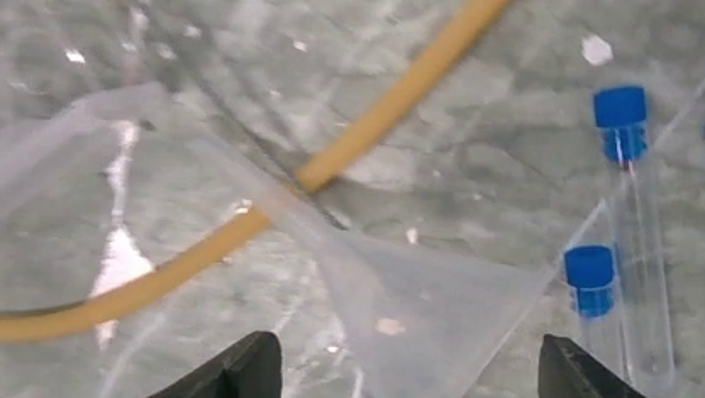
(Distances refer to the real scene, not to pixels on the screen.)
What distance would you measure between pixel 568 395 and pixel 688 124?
0.105 m

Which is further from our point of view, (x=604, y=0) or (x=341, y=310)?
(x=341, y=310)

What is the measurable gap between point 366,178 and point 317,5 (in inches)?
1.82

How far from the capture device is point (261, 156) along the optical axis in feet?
0.676

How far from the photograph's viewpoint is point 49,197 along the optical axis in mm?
223

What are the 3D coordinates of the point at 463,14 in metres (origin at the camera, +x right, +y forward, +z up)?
(0.028, 0.182, 0.045)

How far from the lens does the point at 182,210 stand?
0.216 metres

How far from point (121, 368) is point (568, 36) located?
164 millimetres

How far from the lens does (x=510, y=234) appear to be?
0.649 ft

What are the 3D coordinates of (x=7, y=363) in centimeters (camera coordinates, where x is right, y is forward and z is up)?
(-10.8, 24.1, -5.2)

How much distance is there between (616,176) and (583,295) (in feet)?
0.106

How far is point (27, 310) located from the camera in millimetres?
234

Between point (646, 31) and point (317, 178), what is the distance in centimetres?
9.2

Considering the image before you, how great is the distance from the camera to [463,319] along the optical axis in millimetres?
206

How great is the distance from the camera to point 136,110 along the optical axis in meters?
0.211

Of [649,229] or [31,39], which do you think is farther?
[31,39]

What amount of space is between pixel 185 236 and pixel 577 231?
0.111 metres

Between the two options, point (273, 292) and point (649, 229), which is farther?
point (273, 292)

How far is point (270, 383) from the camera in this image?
14.5cm

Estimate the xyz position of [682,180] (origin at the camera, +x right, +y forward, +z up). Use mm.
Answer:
(86, 185, 5)

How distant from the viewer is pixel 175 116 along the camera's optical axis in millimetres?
209
